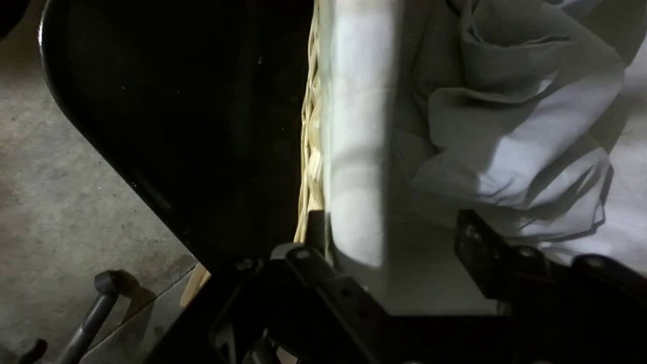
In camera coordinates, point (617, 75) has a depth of 9.4 inches.
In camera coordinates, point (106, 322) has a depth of 40.9 inches.
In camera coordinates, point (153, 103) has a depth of 10.2 inches.
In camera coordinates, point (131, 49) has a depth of 9.8 inches.
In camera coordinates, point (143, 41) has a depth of 9.9 inches.
